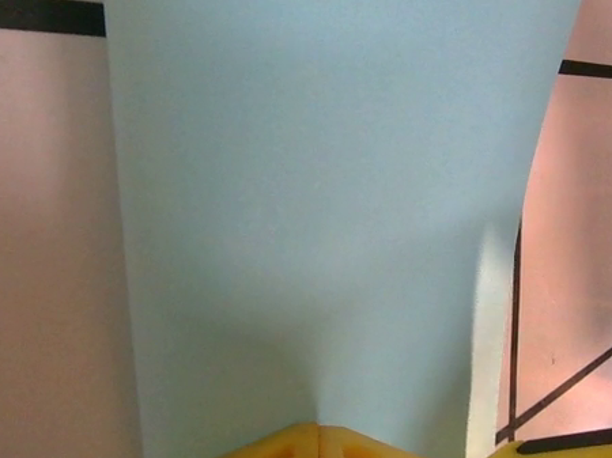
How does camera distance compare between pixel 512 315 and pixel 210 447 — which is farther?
pixel 512 315

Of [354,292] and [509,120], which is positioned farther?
[509,120]

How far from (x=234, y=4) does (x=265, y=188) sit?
0.026 meters

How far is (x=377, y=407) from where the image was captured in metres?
0.107

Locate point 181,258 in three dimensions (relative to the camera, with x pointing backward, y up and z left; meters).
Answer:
(-0.076, -0.004, 0.018)

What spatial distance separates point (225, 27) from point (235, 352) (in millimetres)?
48

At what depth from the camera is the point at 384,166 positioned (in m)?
0.101

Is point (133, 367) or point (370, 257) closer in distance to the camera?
point (133, 367)

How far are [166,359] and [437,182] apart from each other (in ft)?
0.216

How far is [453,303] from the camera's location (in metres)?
0.123

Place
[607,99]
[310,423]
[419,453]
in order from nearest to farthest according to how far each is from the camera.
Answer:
[310,423] < [419,453] < [607,99]

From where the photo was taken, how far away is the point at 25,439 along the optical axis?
0.216 ft

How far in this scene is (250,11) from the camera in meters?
0.079

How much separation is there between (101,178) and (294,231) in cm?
3.2

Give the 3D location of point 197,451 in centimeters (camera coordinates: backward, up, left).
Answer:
(-8.0, -3.4, 1.7)

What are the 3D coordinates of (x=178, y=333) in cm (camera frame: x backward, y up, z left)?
(-7.7, -1.5, 1.8)

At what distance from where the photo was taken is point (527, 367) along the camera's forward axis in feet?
0.507

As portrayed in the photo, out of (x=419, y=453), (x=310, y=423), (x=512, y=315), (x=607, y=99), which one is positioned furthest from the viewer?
(x=607, y=99)

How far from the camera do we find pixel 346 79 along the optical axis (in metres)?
0.093

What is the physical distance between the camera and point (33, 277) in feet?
0.213

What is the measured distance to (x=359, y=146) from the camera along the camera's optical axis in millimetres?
96

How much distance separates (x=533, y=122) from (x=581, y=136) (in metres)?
0.036
